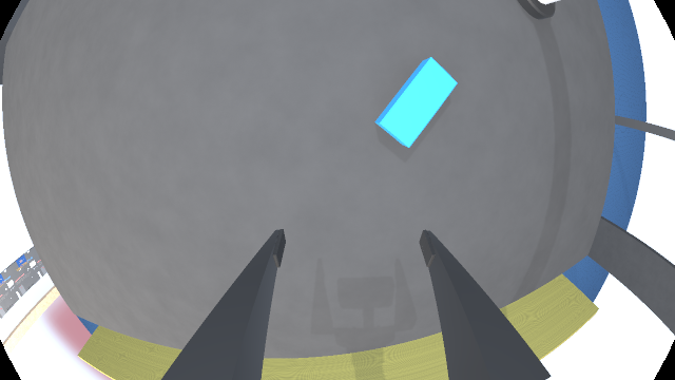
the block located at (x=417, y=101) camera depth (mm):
188
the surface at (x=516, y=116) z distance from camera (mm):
217
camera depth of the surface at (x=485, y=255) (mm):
282
